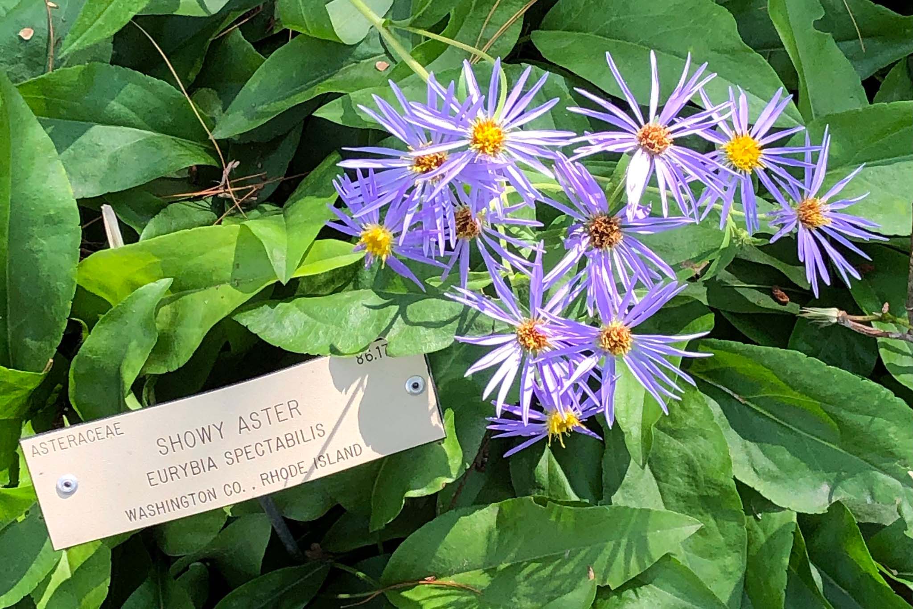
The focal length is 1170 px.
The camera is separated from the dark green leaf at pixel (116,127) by 11 inches.
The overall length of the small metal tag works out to 3 inches.
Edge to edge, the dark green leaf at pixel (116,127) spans 1 inch.
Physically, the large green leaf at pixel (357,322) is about 2 inches in length.
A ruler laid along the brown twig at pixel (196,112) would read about 2 inches.
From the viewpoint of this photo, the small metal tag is 10 inches away.
